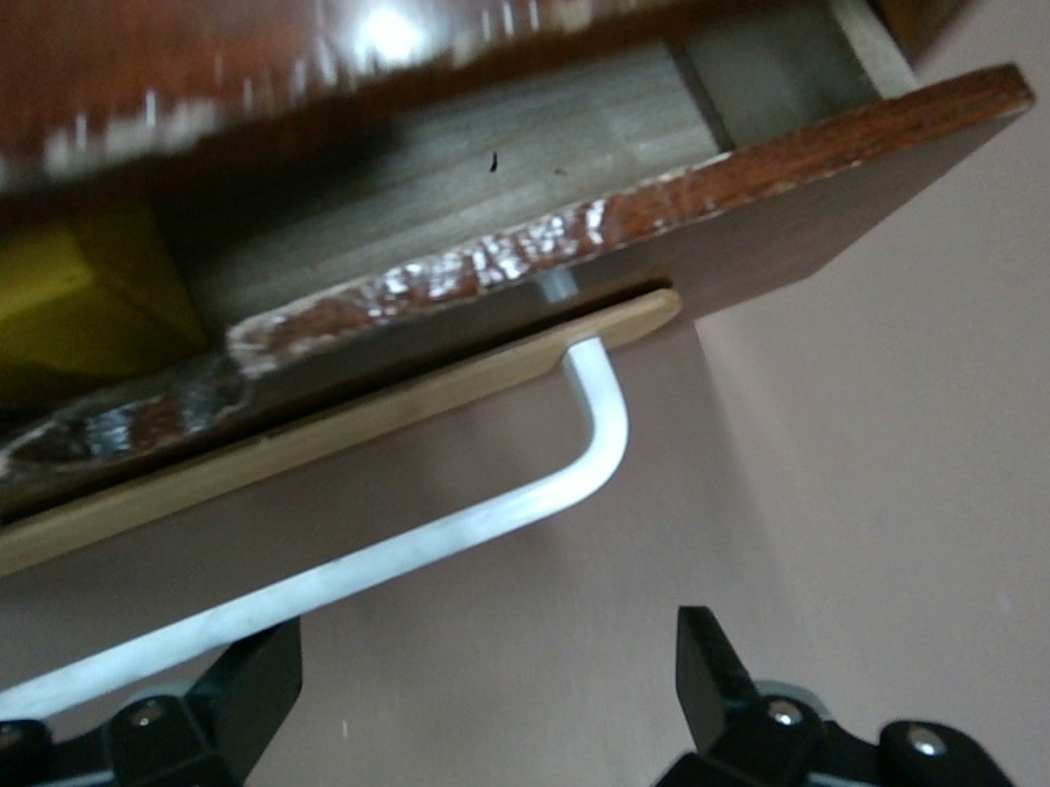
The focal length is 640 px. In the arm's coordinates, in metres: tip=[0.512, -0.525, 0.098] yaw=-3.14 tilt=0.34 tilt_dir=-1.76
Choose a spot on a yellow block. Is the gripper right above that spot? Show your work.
Yellow block: at (95, 312)
Where the gripper would land: (490, 609)
Error right in the picture ≈ -0.069 m
Error up in the picture ≈ 0.063 m
Picture right, in the arm's axes = (cos(yaw), sin(yaw)) = (cos(-3.14), sin(-3.14)) = (-1.000, -0.002)
Picture up, in the arm's axes = (-sin(yaw), cos(yaw)) = (0.002, -1.000)
Move = error right × picture right + error up × picture up = -0.069 × (-1.000, -0.002) + 0.063 × (0.002, -1.000) = (0.069, -0.063) m
Goal = tip + move = (0.512, -0.525) + (0.069, -0.063) = (0.581, -0.588) m
Length of the move = √(0.069² + (-0.063)²) = 0.093 m
Lined up (within 0.02 m)? 0.093 ≥ 0.02, so no
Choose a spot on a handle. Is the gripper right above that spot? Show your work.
Handle: at (292, 597)
Where the gripper would land: (490, 609)
Error right in the picture ≈ -0.038 m
Error up in the picture ≈ 0.013 m
Picture right, in the arm's axes = (cos(yaw), sin(yaw)) = (cos(-3.14), sin(-3.14)) = (-1.000, -0.002)
Picture up, in the arm's axes = (-sin(yaw), cos(yaw)) = (0.002, -1.000)
Move = error right × picture right + error up × picture up = -0.038 × (-1.000, -0.002) + 0.013 × (0.002, -1.000) = (0.038, -0.013) m
Goal = tip + move = (0.512, -0.525) + (0.038, -0.013) = (0.550, -0.538) m
Length of the move = √(0.038² + (-0.013)²) = 0.040 m
Lined up (within 0.02 m)? 0.040 ≥ 0.02, so no
